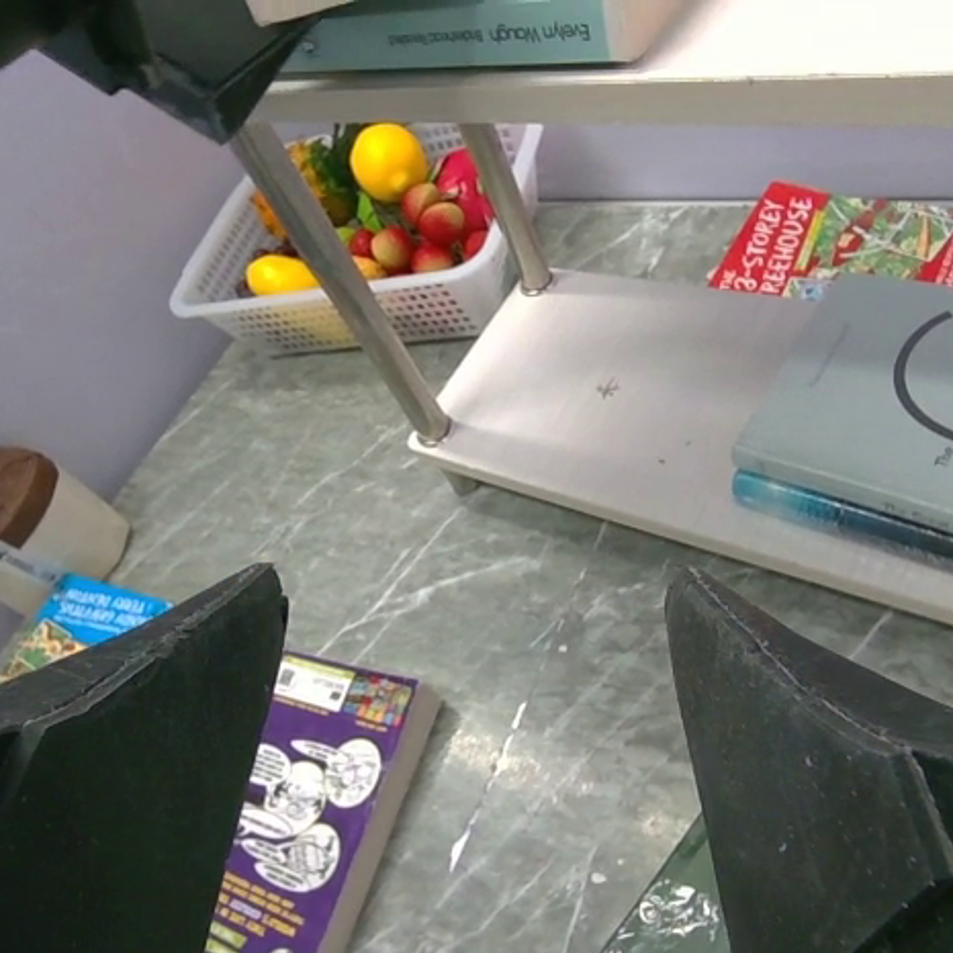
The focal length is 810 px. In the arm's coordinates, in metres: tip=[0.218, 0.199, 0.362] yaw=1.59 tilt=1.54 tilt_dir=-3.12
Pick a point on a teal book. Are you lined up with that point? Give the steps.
Teal book: pixel (377, 35)
Going straight down, the gripper lands at: (745, 920)
Error right in the image ≈ -0.039 m
Error up in the image ≈ 0.239 m
Image right, in the arm's axes = (cos(yaw), sin(yaw)) = (cos(1.59), sin(1.59)) = (-0.019, 1.000)
Image up, in the arm's axes = (-sin(yaw), cos(yaw)) = (-1.000, -0.019)
Move = error right × image right + error up × image up = -0.039 × (-0.019, 1.000) + 0.239 × (-1.000, -0.019) = (-0.238, -0.044) m
Target = tip + move = (0.218, 0.199) + (-0.238, -0.044) = (-0.020, 0.155) m
Length of the move = √((-0.238)² + (-0.044)²) = 0.242 m
Lined up (within 0.02 m)? 0.242 ≥ 0.02, so no
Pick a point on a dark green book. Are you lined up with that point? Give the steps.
Dark green book: pixel (669, 939)
Going straight down, the gripper lands at: (745, 920)
Error right in the image ≈ -0.032 m
Error up in the image ≈ -0.012 m
Image right, in the arm's axes = (cos(yaw), sin(yaw)) = (cos(1.59), sin(1.59)) = (-0.019, 1.000)
Image up, in the arm's axes = (-sin(yaw), cos(yaw)) = (-1.000, -0.019)
Move = error right × image right + error up × image up = -0.032 × (-0.019, 1.000) + (-0.012) × (-1.000, -0.019) = (0.013, -0.032) m
Target = tip + move = (0.218, 0.199) + (0.013, -0.032) = (0.231, 0.167) m
Length of the move = √(0.013² + (-0.032)²) = 0.035 m
Lined up (within 0.02 m)? 0.035 ≥ 0.02, so no
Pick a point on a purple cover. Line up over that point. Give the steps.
Purple cover: pixel (328, 747)
Going straight down, the gripper lands at: (745, 920)
Error right in the image ≈ -0.244 m
Error up in the image ≈ 0.112 m
Image right, in the arm's axes = (cos(yaw), sin(yaw)) = (cos(1.59), sin(1.59)) = (-0.019, 1.000)
Image up, in the arm's axes = (-sin(yaw), cos(yaw)) = (-1.000, -0.019)
Move = error right × image right + error up × image up = -0.244 × (-0.019, 1.000) + 0.112 × (-1.000, -0.019) = (-0.107, -0.246) m
Target = tip + move = (0.218, 0.199) + (-0.107, -0.246) = (0.111, -0.047) m
Length of the move = √((-0.107)² + (-0.246)²) = 0.268 m
Lined up before the move (within 0.02 m)? 0.268 ≥ 0.02, so no
